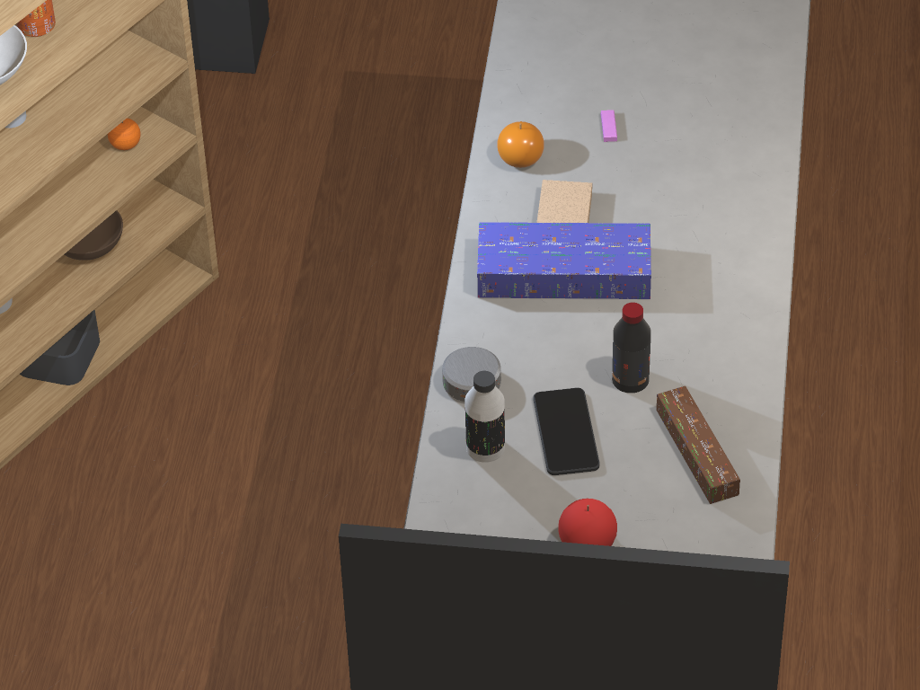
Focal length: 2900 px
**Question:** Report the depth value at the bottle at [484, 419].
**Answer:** 4.04 meters

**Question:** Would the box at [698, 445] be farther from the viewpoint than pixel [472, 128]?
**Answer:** no

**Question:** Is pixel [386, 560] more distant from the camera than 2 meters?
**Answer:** yes

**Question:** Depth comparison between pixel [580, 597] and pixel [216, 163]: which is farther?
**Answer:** pixel [216, 163]

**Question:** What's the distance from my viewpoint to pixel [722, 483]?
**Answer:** 4.03 meters

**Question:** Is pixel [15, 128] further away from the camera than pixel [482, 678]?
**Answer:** yes

